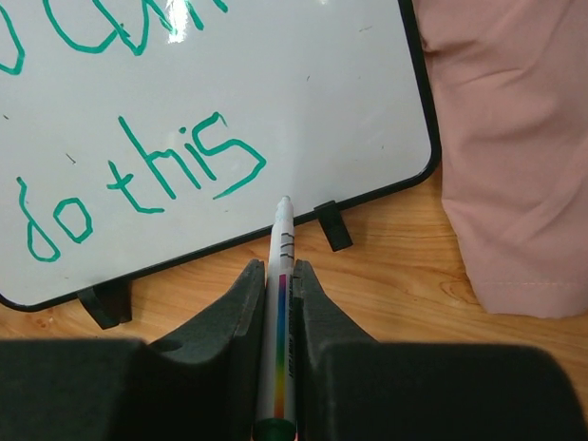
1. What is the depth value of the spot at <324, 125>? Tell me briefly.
The z-distance from the camera to the spot at <324, 125> is 21.3 cm.
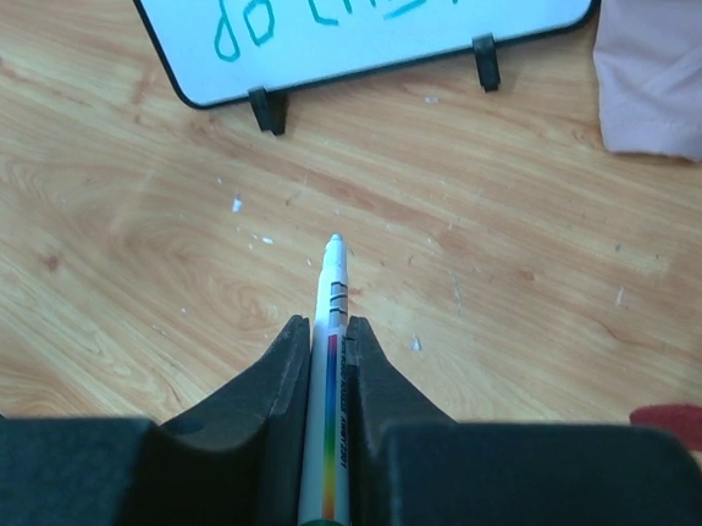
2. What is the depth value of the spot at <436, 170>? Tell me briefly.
The z-distance from the camera to the spot at <436, 170> is 34.8 cm.
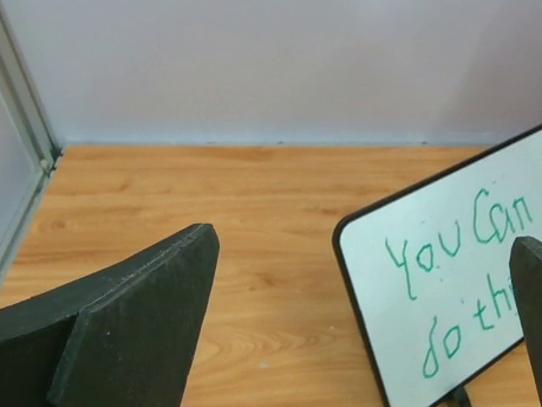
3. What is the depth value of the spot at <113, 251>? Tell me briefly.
The z-distance from the camera to the spot at <113, 251> is 64.6 cm.
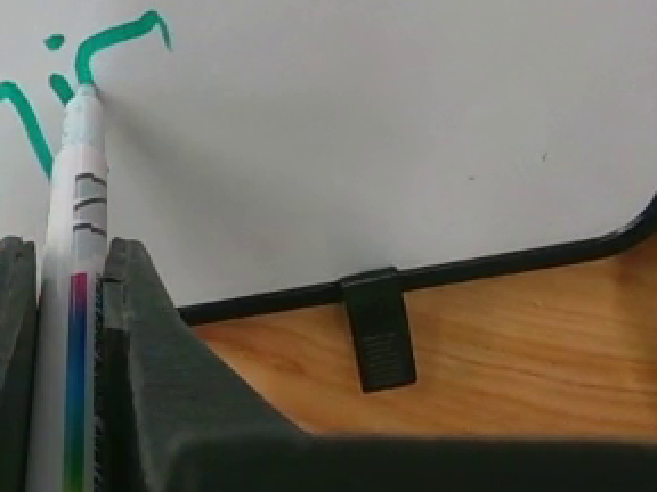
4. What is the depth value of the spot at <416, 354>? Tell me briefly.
The z-distance from the camera to the spot at <416, 354> is 25.9 cm.
